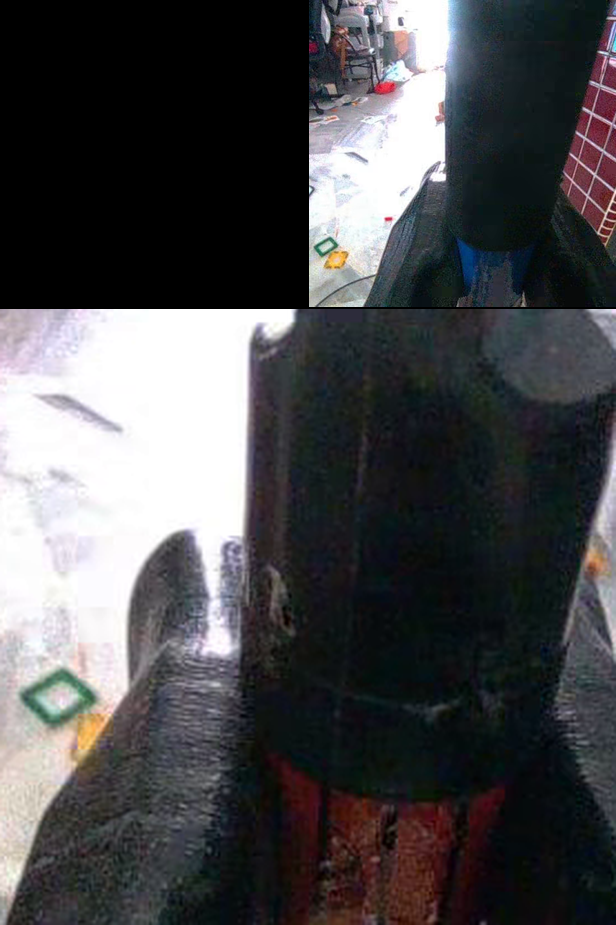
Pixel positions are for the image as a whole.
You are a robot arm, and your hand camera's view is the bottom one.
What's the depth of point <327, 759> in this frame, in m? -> 0.065
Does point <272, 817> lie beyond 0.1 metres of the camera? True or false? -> False
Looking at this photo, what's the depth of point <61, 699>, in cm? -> 111.0
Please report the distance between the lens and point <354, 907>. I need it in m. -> 0.075
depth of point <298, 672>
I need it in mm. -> 62
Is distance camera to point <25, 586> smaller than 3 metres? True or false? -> True
